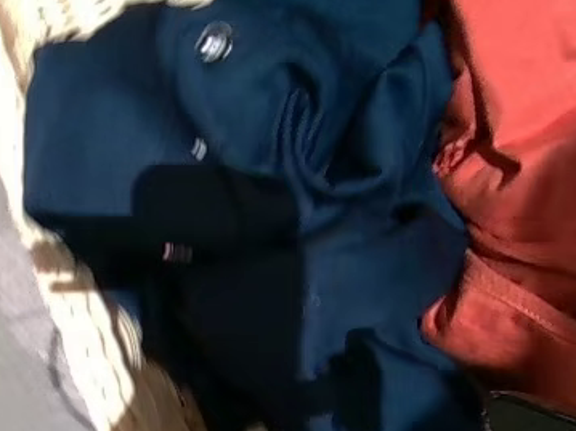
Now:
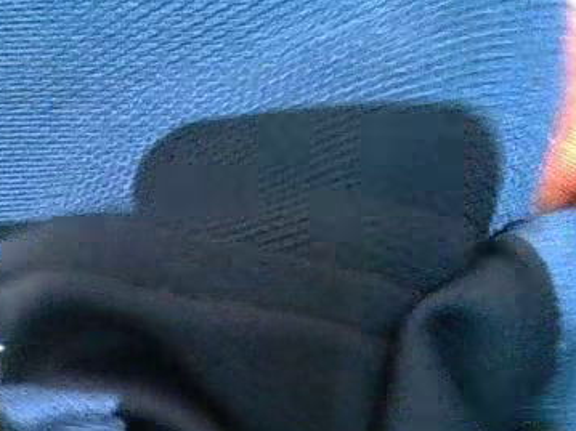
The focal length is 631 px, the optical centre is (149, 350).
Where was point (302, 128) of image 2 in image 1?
out of view
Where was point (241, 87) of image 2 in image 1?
out of view
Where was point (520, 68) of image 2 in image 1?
out of view
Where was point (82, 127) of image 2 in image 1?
out of view
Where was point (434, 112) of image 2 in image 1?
out of view
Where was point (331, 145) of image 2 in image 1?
out of view
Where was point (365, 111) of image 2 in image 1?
out of view
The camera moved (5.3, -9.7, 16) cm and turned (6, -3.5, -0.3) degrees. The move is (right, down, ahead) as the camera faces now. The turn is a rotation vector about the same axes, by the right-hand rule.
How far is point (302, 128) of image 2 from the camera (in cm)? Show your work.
In image 1: out of view, so can't triangulate
Depth by eye ≈ 9.0 cm
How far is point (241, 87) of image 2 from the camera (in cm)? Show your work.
In image 1: out of view, so can't triangulate
Depth by eye ≈ 9.3 cm
